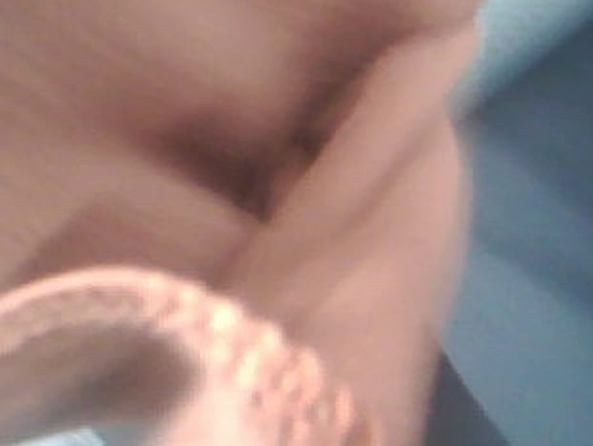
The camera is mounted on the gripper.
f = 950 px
Q: Does the surface at 542,82 sit beyond the 24 centimeters mark from the camera? Answer yes or no.
A: yes
Q: Using depth, how far is the surface at 553,161 from the surface at 504,23? Tell me briefly.
A: From the surface at 553,161 to the surface at 504,23 it is 9.4 centimeters.
Q: What's the z-distance of the surface at 506,42 from the camera? Tell me briefly.
A: The estimated depth of the surface at 506,42 from the camera is 50.1 centimeters.
Q: what depth is the surface at 553,161 at
Tell me briefly.
A: The surface at 553,161 lies at roughly 45.6 centimeters from the camera.
Q: In this picture, how far from the camera is the surface at 504,23? Tell me briefly.
A: From the viewpoint of this photo, the surface at 504,23 is 50.7 centimeters away.
Q: What is the distance between the camera and the surface at 490,248? Tell me briefly.
A: Seen from the camera, the surface at 490,248 lies at a depth of 45.2 centimeters.
Q: What's the distance from my viewpoint to the surface at 460,342? Tell me briefly.
A: The camera sees the surface at 460,342 at a depth of 43.9 centimeters.
